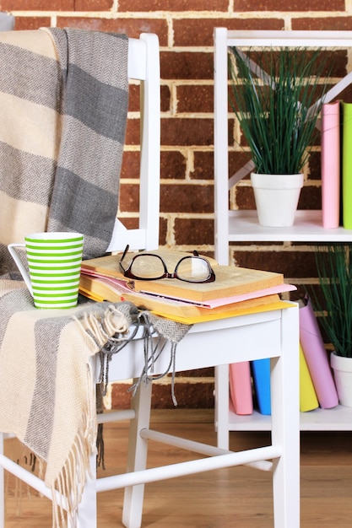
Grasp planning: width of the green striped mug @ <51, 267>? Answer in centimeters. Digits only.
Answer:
8.2
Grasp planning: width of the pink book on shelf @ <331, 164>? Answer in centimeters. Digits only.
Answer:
3.5
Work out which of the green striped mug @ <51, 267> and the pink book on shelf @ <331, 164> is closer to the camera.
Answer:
green striped mug
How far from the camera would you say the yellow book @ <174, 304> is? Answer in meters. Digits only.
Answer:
1.609
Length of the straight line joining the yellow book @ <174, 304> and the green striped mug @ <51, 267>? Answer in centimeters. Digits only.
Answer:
18.3
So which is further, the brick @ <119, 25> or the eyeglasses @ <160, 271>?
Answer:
brick
